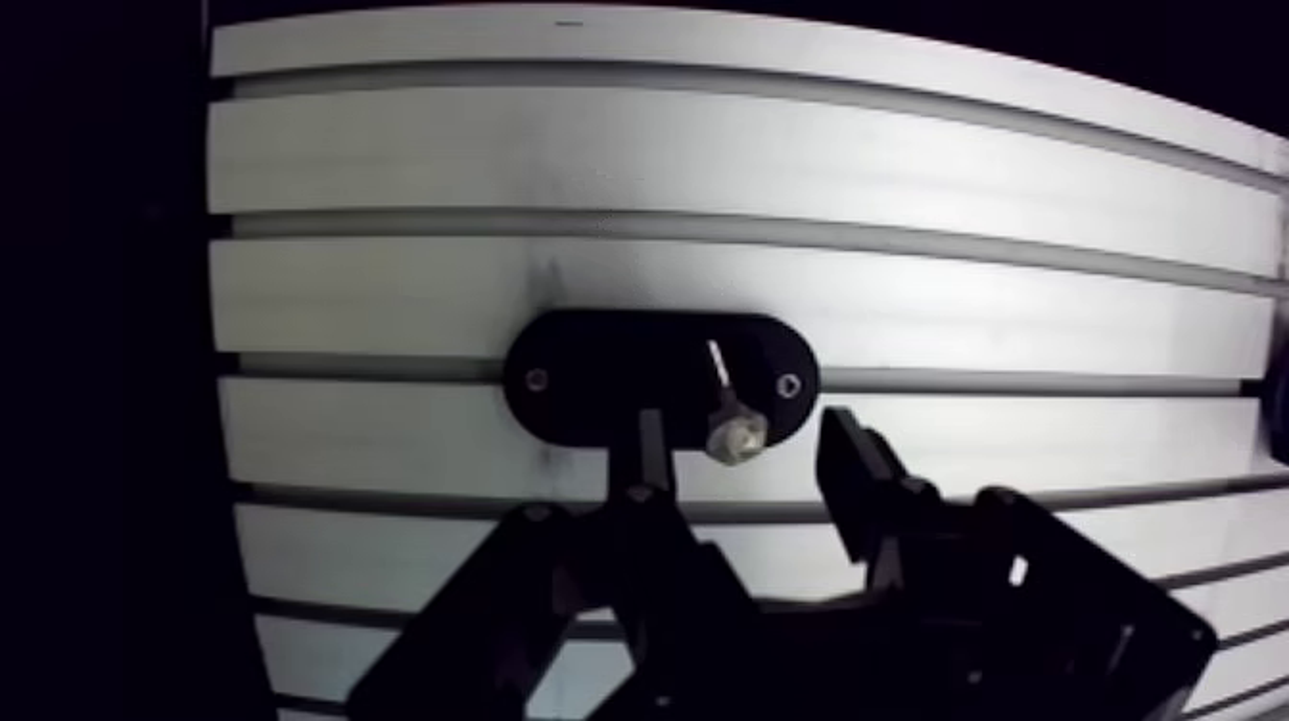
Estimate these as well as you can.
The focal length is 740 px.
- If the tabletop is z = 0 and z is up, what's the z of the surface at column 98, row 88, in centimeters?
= 0.0
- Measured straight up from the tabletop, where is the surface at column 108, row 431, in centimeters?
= 1.6
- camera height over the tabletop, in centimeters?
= 24.0
